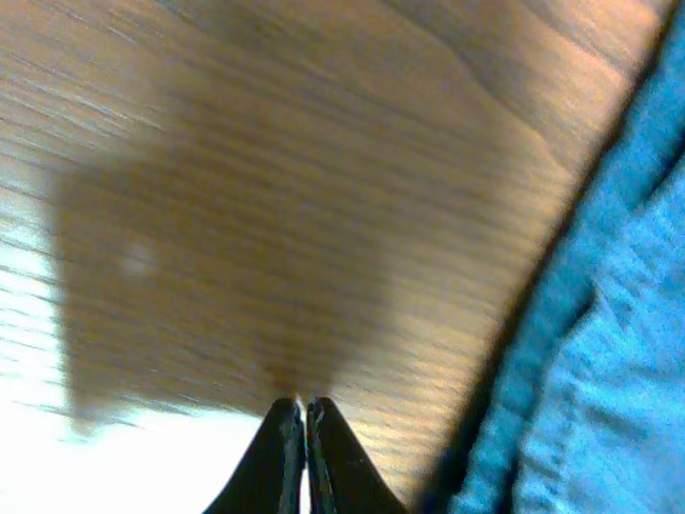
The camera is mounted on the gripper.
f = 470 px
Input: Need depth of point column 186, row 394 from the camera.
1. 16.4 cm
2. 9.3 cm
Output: 2.
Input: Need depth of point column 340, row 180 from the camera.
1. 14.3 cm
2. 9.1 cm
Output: 2.
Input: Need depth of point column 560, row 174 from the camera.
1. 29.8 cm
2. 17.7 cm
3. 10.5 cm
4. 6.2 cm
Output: 3.
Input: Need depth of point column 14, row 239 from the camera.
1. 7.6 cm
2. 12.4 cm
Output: 1.
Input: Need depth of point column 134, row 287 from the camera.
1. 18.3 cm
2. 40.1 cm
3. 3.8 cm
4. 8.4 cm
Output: 4.
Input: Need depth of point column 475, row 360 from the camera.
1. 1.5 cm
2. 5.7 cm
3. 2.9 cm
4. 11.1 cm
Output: 4.
